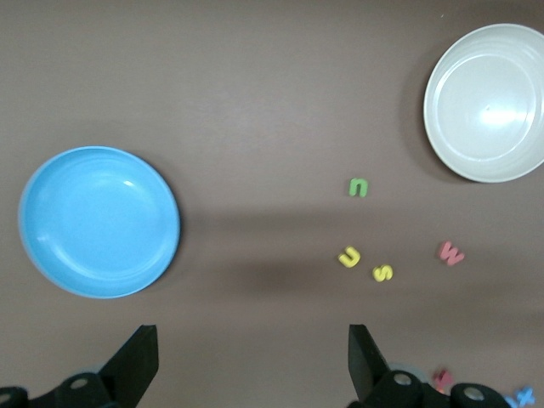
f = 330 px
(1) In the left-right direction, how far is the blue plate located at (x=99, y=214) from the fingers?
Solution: 223 millimetres to the left
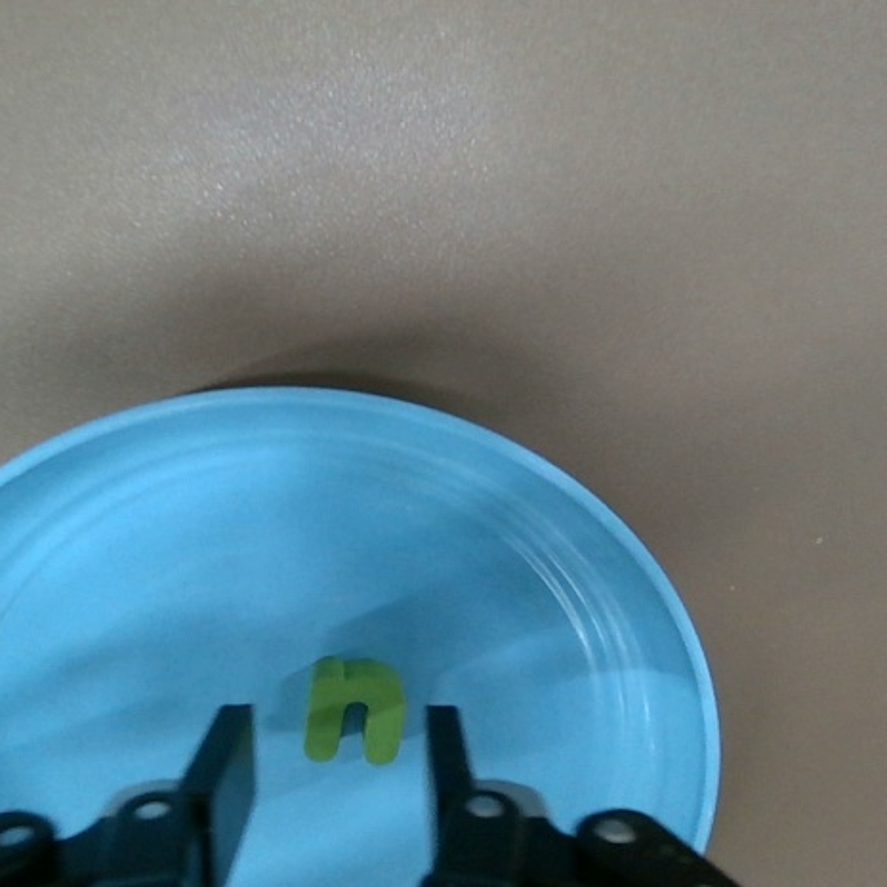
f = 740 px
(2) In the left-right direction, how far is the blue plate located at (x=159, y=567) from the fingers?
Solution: 39 millimetres to the left
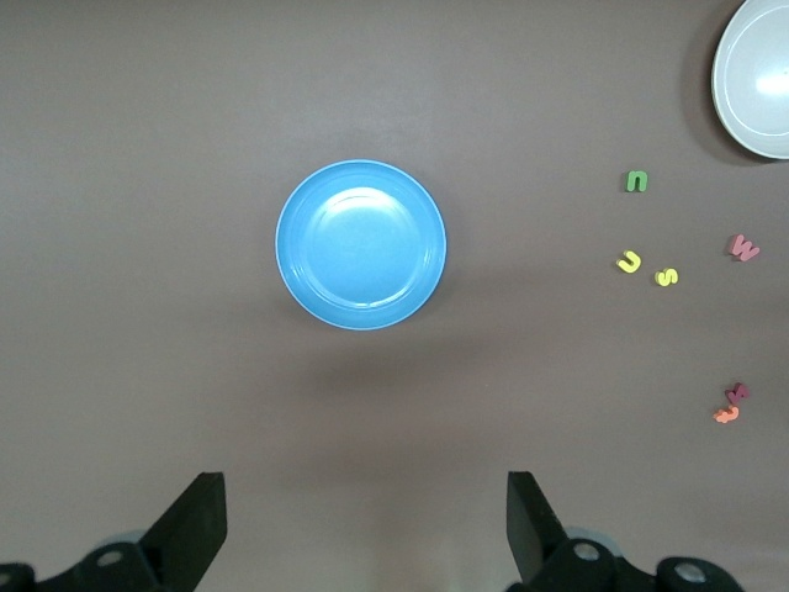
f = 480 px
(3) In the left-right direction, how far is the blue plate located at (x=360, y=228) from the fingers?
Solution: 35 millimetres to the left
